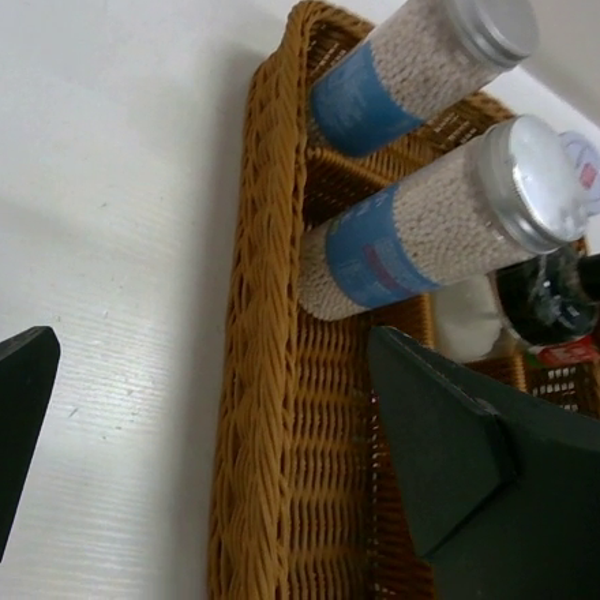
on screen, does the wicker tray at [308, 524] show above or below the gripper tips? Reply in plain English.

In the picture, the wicker tray at [308, 524] is below the gripper tips.

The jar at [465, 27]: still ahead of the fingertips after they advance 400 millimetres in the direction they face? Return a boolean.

False

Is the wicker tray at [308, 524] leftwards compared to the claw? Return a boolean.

False

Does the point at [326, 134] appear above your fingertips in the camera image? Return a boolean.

True.

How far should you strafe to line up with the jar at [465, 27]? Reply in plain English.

Just about 114 millimetres right.

